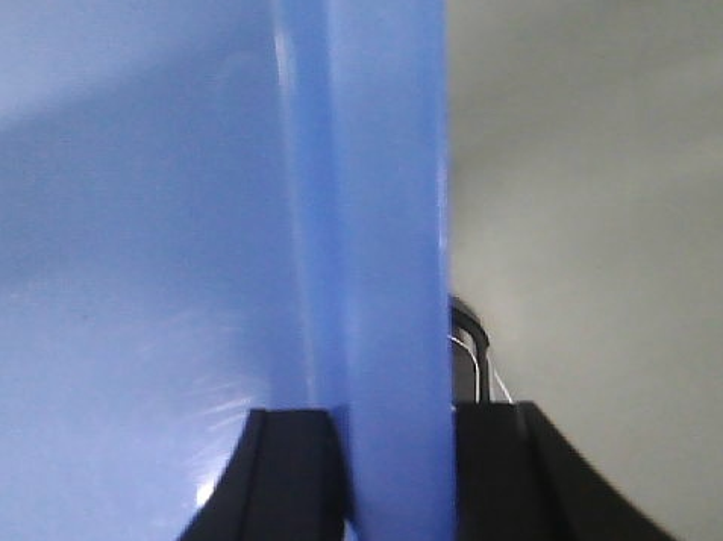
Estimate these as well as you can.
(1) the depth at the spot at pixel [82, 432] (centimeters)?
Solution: 17.4 centimeters.
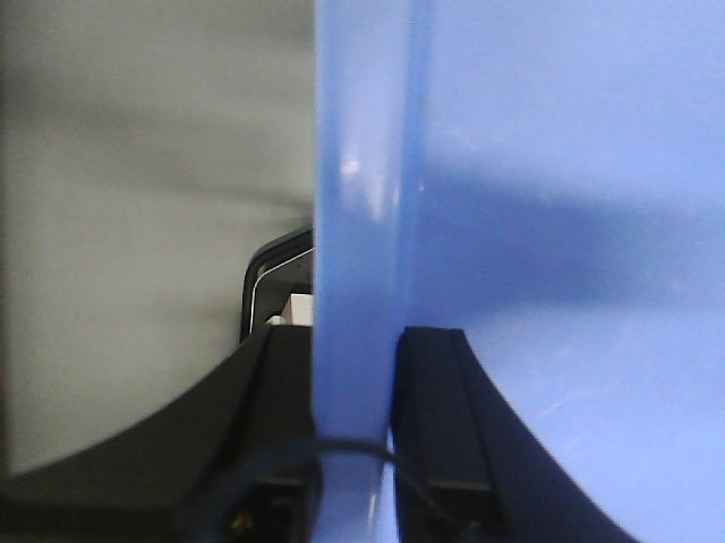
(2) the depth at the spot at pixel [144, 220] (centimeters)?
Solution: 91.0 centimeters.
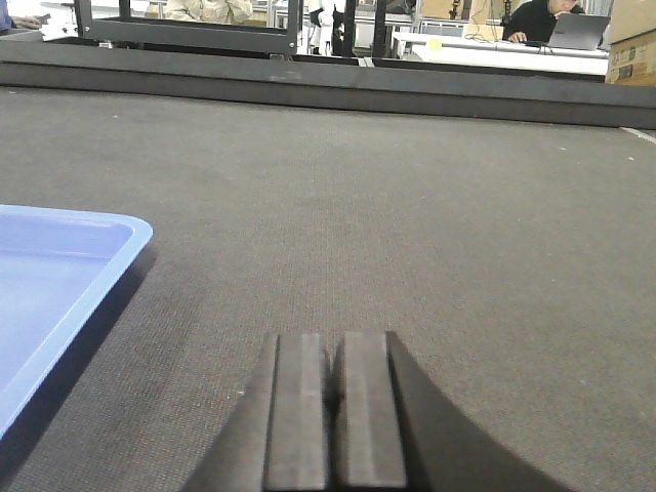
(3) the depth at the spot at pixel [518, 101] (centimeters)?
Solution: 97.2 centimeters.
